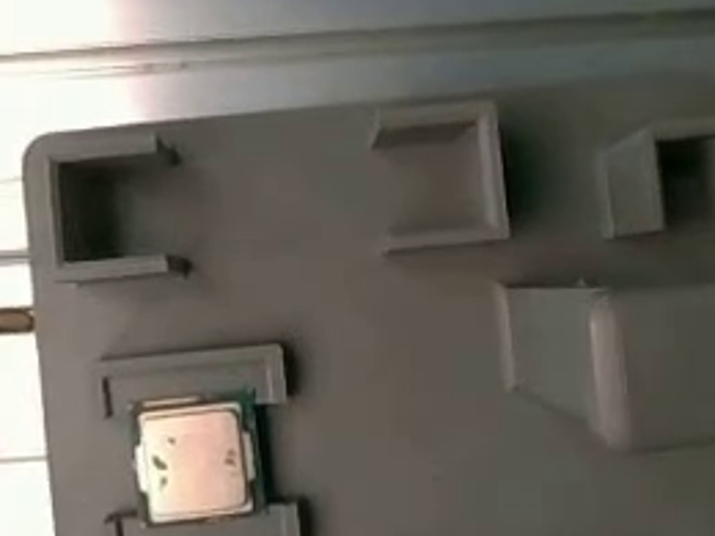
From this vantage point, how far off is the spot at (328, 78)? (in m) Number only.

0.342

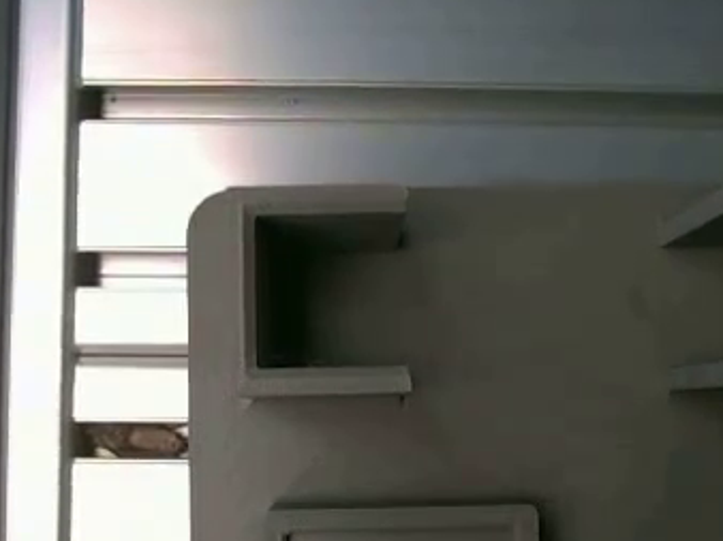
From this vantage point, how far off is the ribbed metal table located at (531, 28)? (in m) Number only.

0.210

